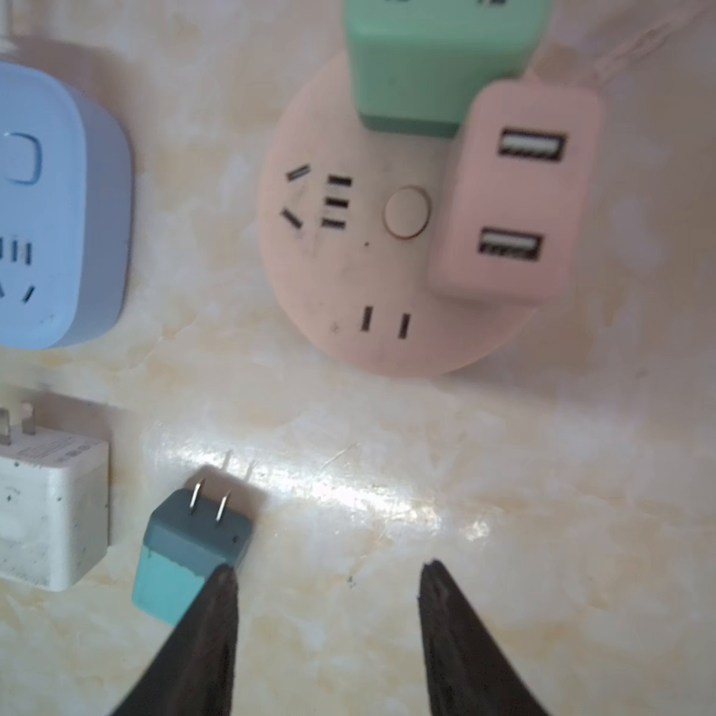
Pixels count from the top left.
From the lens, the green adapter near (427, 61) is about 84 mm away.
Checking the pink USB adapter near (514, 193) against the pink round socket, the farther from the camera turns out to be the pink round socket.
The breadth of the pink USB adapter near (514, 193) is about 27 mm.
